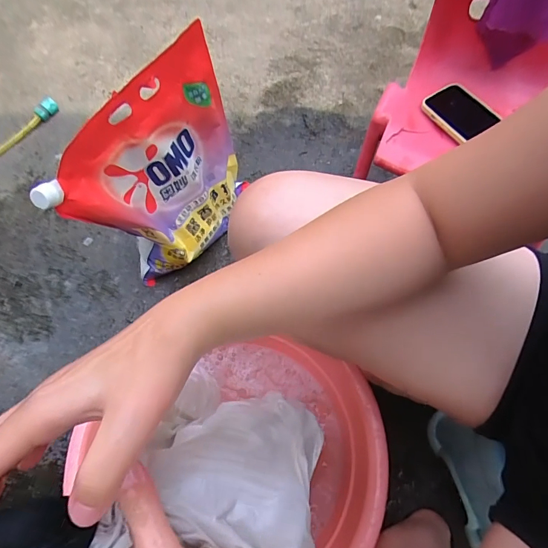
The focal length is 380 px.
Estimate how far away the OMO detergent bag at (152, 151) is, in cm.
65.4
